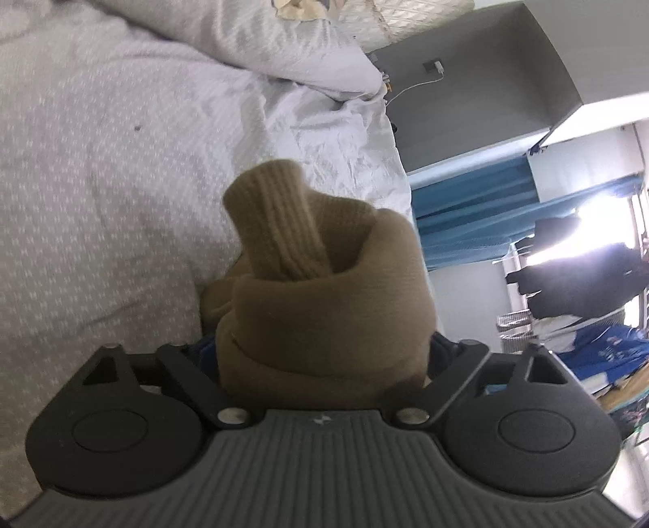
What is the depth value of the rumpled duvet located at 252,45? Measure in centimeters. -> Roughly 24.4 cm from the viewpoint.
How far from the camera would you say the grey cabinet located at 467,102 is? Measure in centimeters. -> That's 130.4 cm.
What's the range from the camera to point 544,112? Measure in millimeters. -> I'd say 1113 mm.
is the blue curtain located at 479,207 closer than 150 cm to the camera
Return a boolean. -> false
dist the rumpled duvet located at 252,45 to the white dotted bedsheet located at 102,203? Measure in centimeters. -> About 22.1 cm, straight-line.
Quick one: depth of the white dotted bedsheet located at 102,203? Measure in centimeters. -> Estimated at 12.6 cm.
